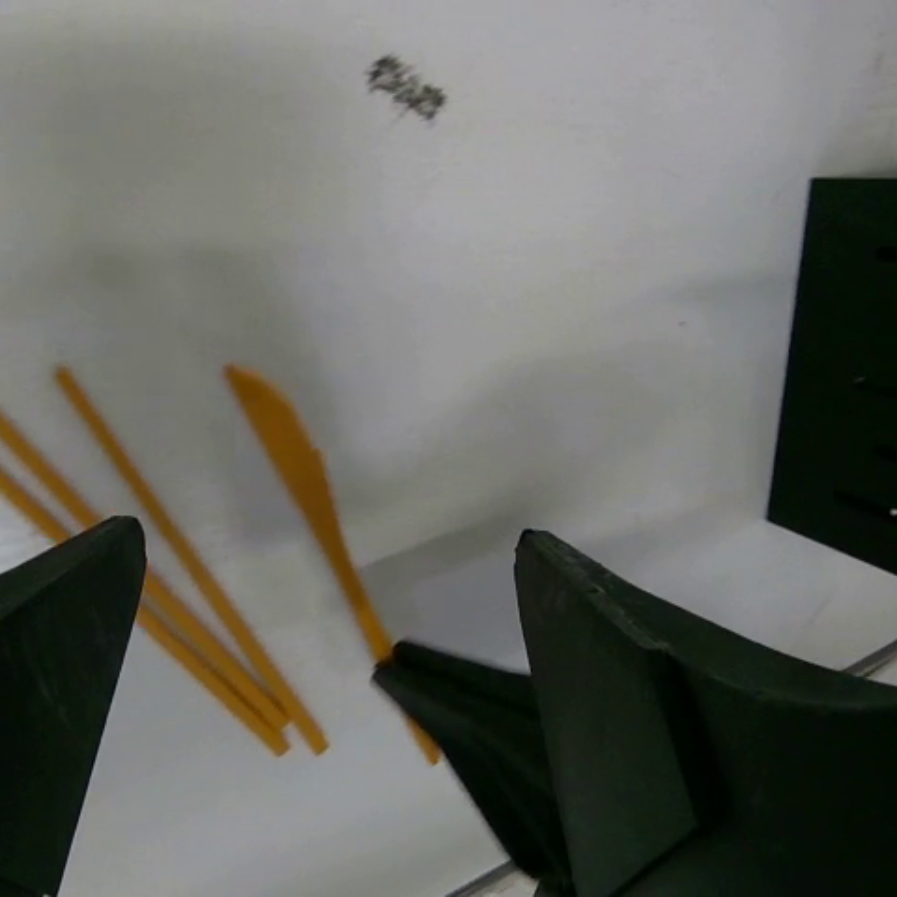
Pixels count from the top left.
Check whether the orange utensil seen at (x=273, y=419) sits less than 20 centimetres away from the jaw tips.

yes

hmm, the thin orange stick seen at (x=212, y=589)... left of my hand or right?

left

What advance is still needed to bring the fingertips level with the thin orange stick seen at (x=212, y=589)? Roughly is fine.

approx. 4 centimetres

